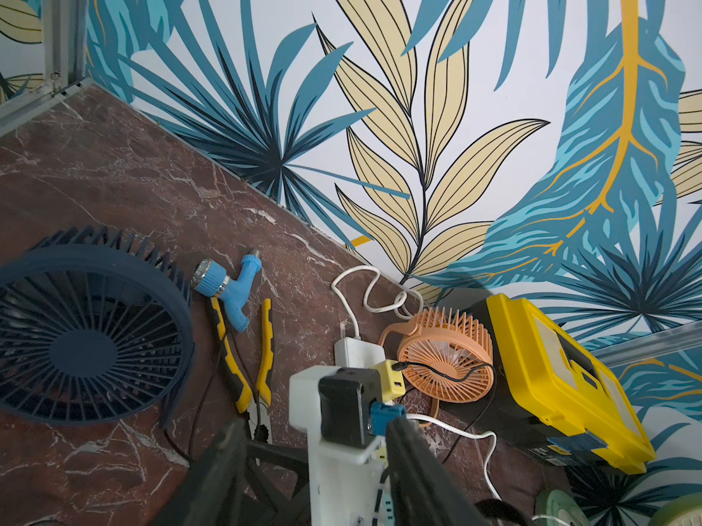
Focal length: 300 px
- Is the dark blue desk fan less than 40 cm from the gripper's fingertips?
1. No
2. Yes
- 2.
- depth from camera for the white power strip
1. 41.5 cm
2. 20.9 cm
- 1.
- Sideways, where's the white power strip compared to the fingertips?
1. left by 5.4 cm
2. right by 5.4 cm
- 2.
